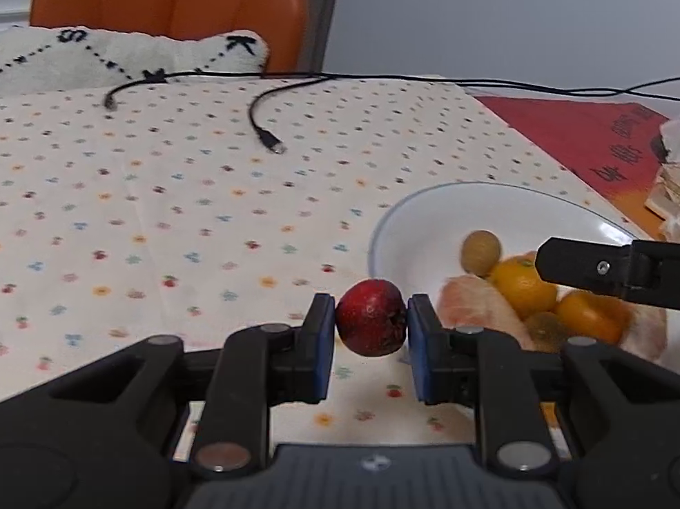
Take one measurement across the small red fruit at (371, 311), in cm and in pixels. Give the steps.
Actual span ≈ 2.5 cm
Edge pixels: (371, 278), (371, 357)
Apparent span = 357 − 278 = 79 px
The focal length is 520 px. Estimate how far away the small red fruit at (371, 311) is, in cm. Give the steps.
Distance = focal length × actual span ÷ apparent span = 520 × 2.5 ÷ 79 = 16.5 cm
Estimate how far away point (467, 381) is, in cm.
9.8
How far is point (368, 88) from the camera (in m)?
0.555
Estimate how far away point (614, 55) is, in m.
0.927
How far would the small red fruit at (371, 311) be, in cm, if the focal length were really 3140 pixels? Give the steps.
Distance = focal length × actual span ÷ apparent span = 3140 × 2.5 ÷ 79 = 99.4 cm
